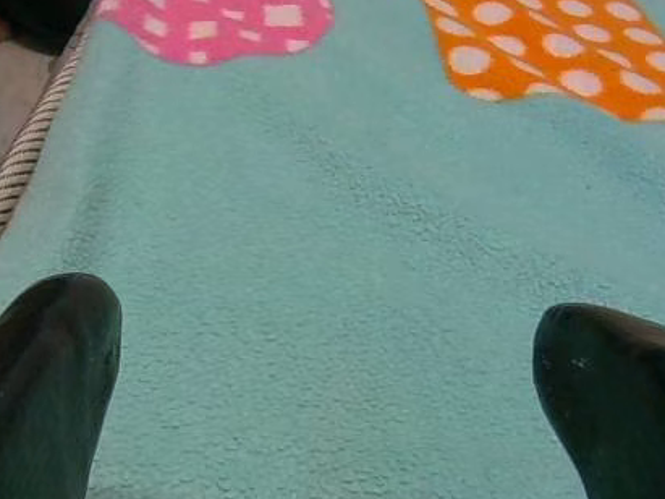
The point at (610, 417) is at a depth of 3.3 in.
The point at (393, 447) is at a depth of 6.8 in.
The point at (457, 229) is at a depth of 9.2 in.
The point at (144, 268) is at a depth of 7.7 in.
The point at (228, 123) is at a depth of 9.9 in.
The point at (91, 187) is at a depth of 8.4 in.
